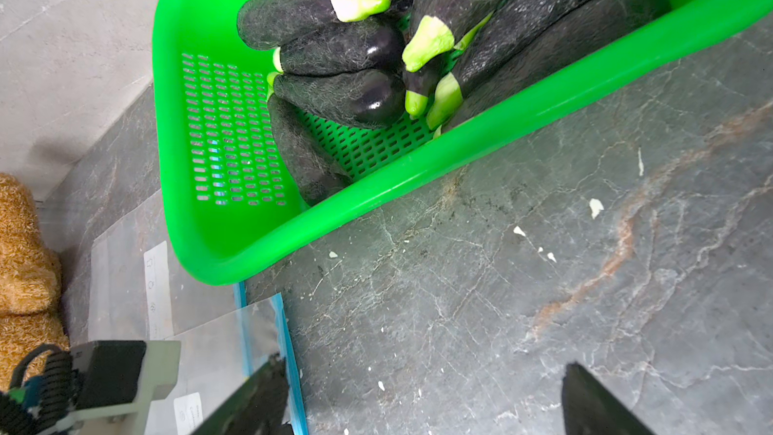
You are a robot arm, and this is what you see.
**Question:** Placing a thin print of this photo face up on a lightbox and looking down, which side would the green basket @ (228, 176) appear on: right or left?
**Answer:** left

**Question:** Panning which way, left or right, would carry the long dark eggplant @ (618, 12) out of view before it ever reaches the centre?
**Answer:** left

